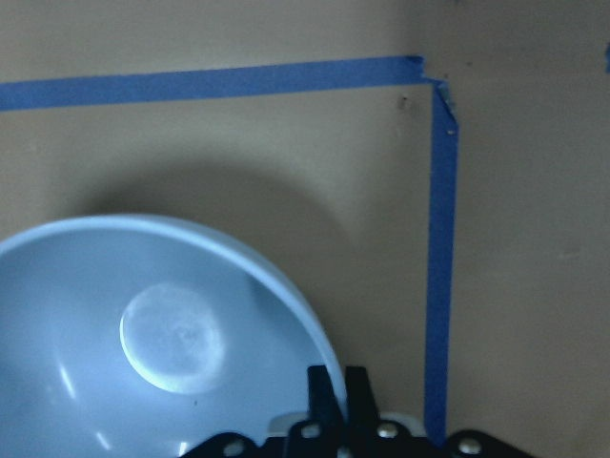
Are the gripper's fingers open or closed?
Closed or nearly closed

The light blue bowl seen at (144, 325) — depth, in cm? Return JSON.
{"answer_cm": 17.7}

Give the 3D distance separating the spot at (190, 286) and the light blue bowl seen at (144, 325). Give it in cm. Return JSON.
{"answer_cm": 2.8}

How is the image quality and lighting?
The image is dim and somewhat soft, with a few bright reflections.

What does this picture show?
A black gripper is at the rim of a pale blue bowl on a brownish surface marked with strips of blue tape.

